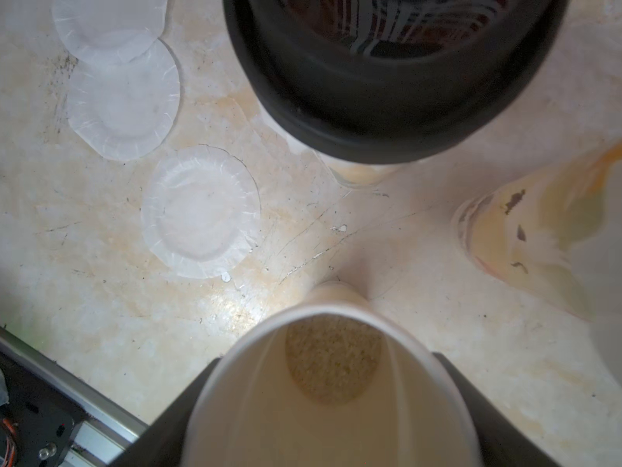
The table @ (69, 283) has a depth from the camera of 272 mm.
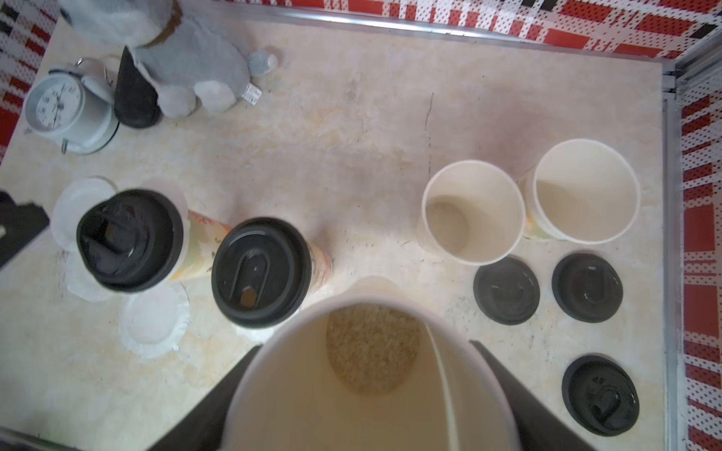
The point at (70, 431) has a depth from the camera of 376 mm.
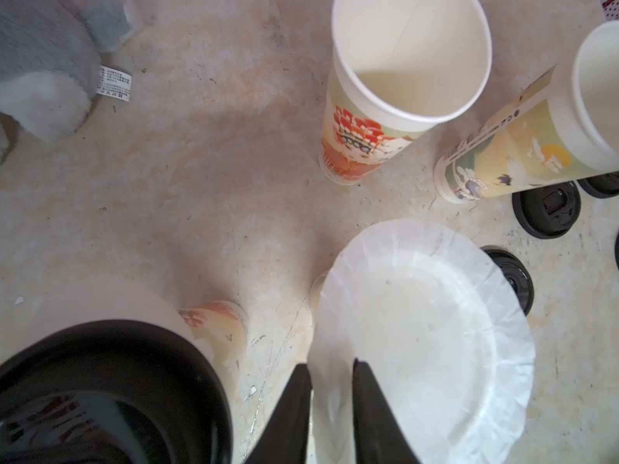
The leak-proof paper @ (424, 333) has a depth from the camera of 114 mm.
